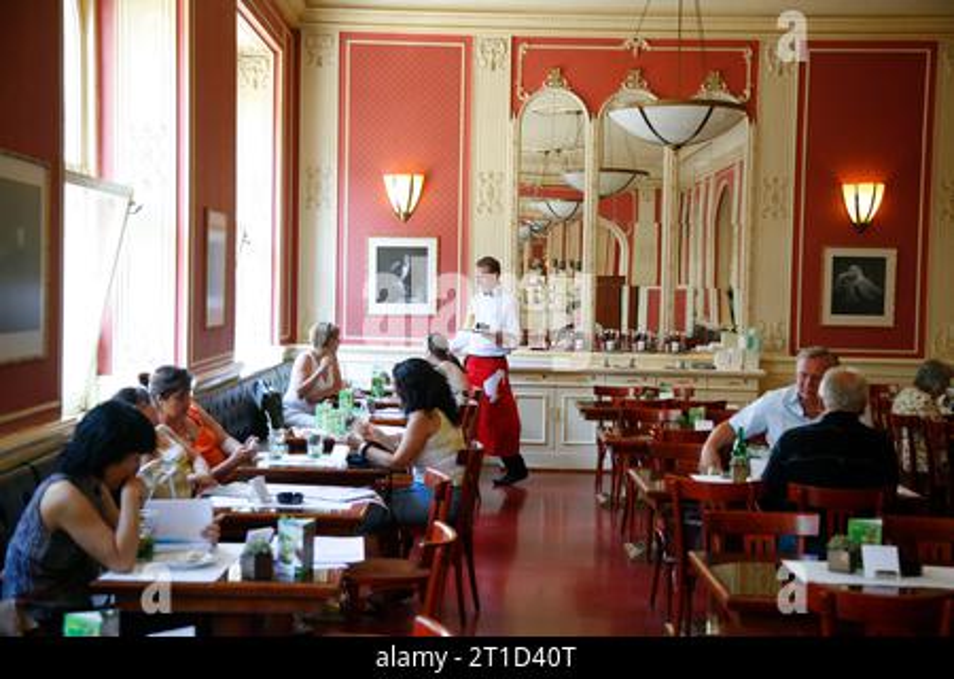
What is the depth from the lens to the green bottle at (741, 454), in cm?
607.8
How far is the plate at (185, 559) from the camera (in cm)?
400.8
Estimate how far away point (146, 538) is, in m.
4.137
